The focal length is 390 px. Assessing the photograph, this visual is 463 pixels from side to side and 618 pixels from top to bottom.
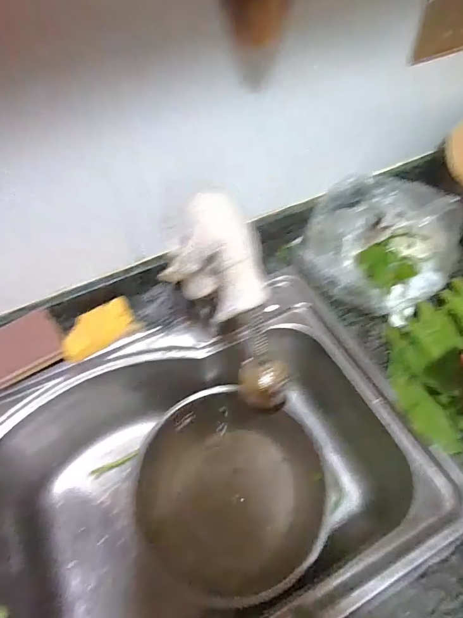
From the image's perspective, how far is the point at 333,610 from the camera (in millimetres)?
381

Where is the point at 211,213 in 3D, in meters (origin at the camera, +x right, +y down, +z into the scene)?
(-0.016, -0.079, 0.321)

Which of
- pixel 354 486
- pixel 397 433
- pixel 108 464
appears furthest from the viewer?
pixel 108 464

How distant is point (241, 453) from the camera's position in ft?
2.037

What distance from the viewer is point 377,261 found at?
612mm

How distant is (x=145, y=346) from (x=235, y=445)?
21.1 centimetres

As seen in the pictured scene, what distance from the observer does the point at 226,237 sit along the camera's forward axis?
1.062 feet

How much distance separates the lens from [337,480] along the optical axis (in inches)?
24.18

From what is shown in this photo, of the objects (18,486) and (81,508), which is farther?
(81,508)

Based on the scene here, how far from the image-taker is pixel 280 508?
0.606 m

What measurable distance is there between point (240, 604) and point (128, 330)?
384mm

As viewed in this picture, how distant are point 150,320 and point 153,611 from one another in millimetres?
403

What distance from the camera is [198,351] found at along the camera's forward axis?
0.623 m

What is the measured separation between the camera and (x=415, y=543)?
424 mm

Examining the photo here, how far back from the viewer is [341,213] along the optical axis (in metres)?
0.616

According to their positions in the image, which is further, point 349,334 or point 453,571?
point 349,334

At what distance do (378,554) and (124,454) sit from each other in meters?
0.437

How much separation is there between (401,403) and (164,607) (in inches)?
16.76

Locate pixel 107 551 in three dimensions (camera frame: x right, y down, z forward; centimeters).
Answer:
(-18.9, 36.9, 59.3)

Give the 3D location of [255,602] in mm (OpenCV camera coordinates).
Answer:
(28, 341, 451)

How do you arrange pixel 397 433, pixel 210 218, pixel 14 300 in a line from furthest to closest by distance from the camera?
pixel 14 300 > pixel 397 433 > pixel 210 218

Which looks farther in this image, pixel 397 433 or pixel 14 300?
pixel 14 300

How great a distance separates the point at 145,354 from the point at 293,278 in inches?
10.56
